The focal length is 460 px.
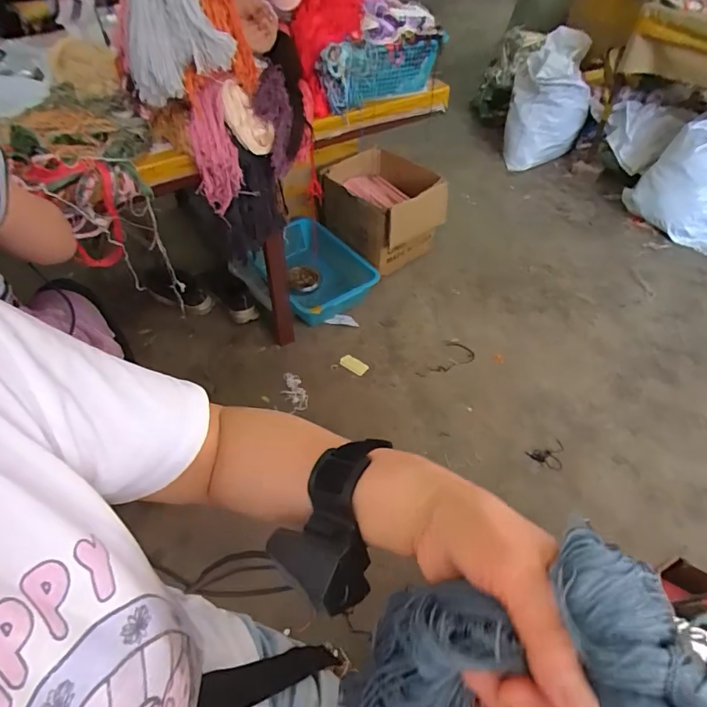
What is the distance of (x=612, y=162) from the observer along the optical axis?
2078 millimetres

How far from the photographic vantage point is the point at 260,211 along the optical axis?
41.36 inches

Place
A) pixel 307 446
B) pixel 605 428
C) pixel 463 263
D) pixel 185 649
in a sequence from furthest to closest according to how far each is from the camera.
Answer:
1. pixel 463 263
2. pixel 605 428
3. pixel 307 446
4. pixel 185 649

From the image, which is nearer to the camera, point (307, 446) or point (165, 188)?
point (307, 446)

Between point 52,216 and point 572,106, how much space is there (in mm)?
2127

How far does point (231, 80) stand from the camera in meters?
0.875

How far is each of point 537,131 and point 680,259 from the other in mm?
869

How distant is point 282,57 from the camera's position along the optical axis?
1.008 m

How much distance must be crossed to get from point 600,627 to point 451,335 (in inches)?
59.07

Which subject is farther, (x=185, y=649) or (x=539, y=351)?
(x=539, y=351)

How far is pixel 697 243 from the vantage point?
1.771 metres

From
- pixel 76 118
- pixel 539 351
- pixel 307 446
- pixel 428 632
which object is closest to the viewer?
pixel 428 632

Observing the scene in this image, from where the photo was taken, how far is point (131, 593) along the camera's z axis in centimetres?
22.3

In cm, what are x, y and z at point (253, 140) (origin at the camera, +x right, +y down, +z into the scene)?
(-19.7, -41.8, 91.1)

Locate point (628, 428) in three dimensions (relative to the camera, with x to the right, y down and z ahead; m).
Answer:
(0.784, 0.212, 1.324)

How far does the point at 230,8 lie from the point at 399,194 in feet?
2.861

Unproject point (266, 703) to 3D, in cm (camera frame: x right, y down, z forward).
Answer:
(-7.1, 28.5, 37.8)

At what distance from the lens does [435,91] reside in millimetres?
1124

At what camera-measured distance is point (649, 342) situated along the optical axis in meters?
1.650

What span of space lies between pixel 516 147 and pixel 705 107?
0.771m

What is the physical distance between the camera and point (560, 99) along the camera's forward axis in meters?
2.002

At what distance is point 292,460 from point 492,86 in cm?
255.4
